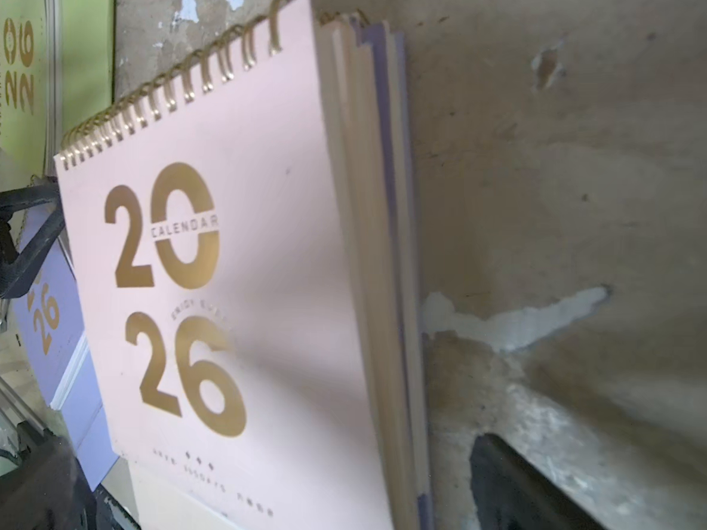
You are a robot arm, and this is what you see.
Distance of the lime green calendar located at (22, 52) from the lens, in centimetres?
The camera is 26.6 centimetres from the lime green calendar located at (22, 52).
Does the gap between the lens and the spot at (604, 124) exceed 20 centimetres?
Nope.
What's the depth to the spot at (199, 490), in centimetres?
Close to 14.9 centimetres.
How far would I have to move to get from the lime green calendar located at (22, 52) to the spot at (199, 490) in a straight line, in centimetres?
They're about 33.7 centimetres apart.
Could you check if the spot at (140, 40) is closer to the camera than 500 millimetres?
Yep.
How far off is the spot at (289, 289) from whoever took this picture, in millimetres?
The spot at (289, 289) sits about 101 millimetres away.
